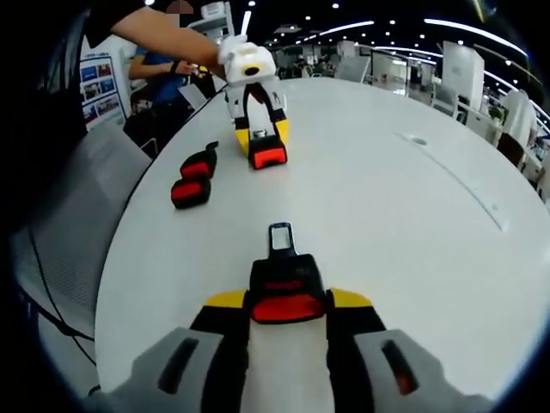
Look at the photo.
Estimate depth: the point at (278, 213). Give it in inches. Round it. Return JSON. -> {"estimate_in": 8}
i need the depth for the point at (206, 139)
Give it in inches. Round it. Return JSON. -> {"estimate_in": 16}
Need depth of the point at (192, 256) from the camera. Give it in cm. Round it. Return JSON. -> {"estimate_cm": 16}
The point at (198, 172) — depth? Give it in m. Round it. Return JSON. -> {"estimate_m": 0.24}
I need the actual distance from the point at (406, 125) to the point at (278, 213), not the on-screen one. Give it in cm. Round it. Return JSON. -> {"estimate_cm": 45}
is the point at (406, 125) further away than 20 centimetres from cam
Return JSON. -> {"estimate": true}
